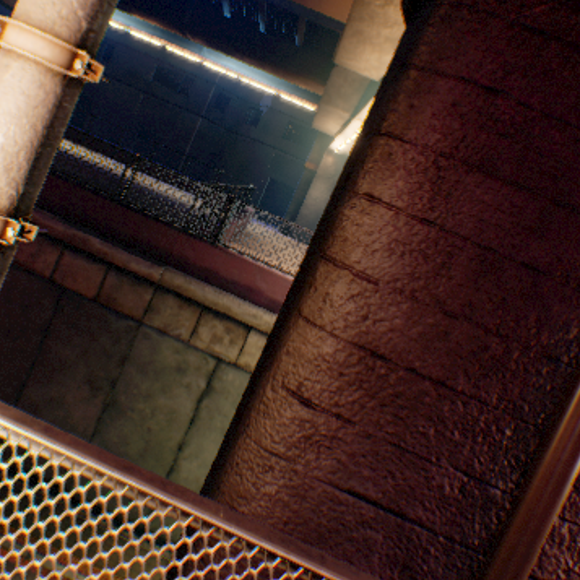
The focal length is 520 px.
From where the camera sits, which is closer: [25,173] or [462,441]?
[25,173]

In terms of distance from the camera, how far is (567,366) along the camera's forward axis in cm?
310

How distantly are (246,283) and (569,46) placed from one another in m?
10.1

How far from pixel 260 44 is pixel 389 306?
22.0 metres

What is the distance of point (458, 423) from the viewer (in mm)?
3168

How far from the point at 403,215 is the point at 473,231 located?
15.4 inches

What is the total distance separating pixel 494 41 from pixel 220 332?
406 inches

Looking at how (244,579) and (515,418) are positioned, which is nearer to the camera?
(515,418)

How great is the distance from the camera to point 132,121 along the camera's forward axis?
42671 millimetres

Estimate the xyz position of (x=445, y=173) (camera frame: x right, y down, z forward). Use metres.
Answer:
(0.86, -0.67, 2.89)

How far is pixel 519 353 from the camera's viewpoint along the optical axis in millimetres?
3087

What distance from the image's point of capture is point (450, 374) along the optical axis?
3.11m

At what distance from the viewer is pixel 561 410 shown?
2.88 m

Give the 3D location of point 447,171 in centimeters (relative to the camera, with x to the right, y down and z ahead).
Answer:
(87, -68, 289)

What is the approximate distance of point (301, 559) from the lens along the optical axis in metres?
1.40

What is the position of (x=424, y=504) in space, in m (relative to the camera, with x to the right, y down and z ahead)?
(0.75, 1.18, 3.26)

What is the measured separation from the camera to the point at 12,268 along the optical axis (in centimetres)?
1215

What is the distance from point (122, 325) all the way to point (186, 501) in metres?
11.7

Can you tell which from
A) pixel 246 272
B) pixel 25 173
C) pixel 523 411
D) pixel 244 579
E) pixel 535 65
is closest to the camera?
pixel 25 173

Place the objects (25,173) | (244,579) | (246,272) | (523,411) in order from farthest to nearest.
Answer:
(246,272), (244,579), (523,411), (25,173)

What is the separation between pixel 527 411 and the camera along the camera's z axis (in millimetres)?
3154

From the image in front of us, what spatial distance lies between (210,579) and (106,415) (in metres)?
10.3

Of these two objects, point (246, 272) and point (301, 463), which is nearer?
point (301, 463)
